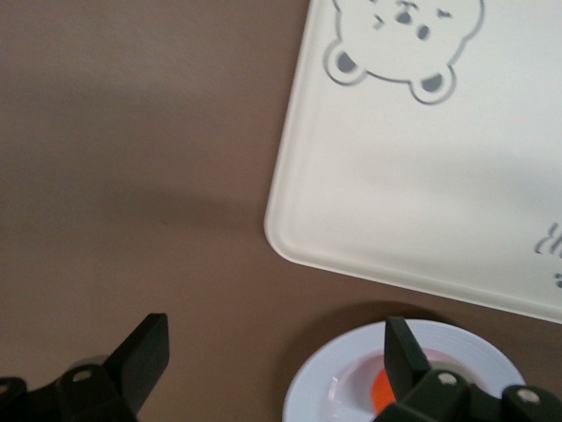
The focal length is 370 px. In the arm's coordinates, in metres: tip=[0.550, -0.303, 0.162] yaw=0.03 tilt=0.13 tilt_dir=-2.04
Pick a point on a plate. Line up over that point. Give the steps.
Plate: pixel (329, 389)
Where the gripper would land: (300, 231)
Offset right in the image ≈ 0.026 m
Offset up in the image ≈ -0.149 m
Image right, in the arm's axes = (cos(yaw), sin(yaw)) = (cos(0.03), sin(0.03)) = (1.000, 0.030)
Image up, in the arm's axes = (-sin(yaw), cos(yaw)) = (-0.030, 1.000)
Move = offset right × image right + offset up × image up = 0.026 × (1.000, 0.030) + (-0.149) × (-0.030, 1.000) = (0.030, -0.148) m
Target = tip + move = (0.550, -0.303) + (0.030, -0.148) = (0.580, -0.451) m
Distance to move = √(0.030² + (-0.148)²) = 0.151 m
Lined up before moving (within 0.02 m)? 0.151 ≥ 0.02, so no
